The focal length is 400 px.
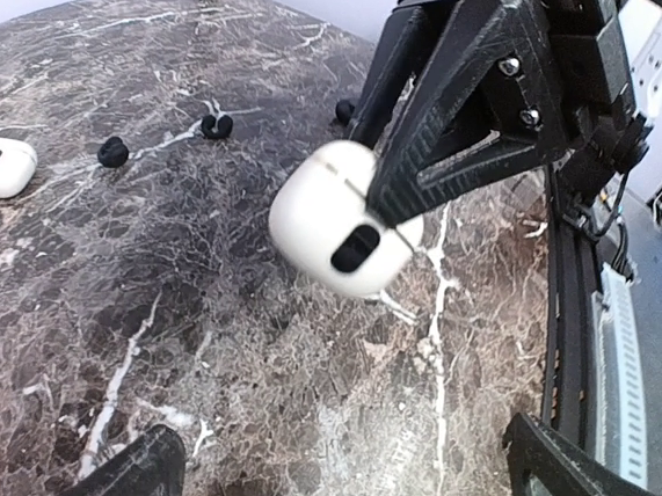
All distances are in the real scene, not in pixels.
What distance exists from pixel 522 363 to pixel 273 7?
0.64 meters

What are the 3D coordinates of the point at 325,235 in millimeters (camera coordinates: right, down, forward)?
(-2, -4, 119)

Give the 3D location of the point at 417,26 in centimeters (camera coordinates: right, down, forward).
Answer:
(3.3, -8.4, 13.2)

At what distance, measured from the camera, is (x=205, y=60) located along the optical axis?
38.7 centimetres

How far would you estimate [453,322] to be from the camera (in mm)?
257

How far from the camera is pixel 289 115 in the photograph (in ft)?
1.19

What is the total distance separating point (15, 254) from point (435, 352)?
0.853 ft

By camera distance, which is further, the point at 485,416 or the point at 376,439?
the point at 485,416

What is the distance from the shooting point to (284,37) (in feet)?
1.64

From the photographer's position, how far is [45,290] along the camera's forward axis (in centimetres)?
17.7

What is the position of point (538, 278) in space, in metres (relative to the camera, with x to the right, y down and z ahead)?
(0.185, 0.028, 0.322)

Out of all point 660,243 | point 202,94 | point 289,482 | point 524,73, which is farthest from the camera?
point 660,243

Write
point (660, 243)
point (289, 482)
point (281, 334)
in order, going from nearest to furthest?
1. point (289, 482)
2. point (281, 334)
3. point (660, 243)

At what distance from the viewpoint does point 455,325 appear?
0.840 feet

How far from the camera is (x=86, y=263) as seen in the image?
0.20m

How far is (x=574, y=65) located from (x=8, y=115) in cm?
37.9

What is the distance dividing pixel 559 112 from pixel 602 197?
0.48 metres

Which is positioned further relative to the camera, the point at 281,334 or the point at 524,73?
the point at 281,334

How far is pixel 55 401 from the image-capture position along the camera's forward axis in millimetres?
145

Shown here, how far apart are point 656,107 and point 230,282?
46.3cm

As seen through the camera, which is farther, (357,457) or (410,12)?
(357,457)

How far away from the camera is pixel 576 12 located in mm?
93

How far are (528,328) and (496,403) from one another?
0.08m
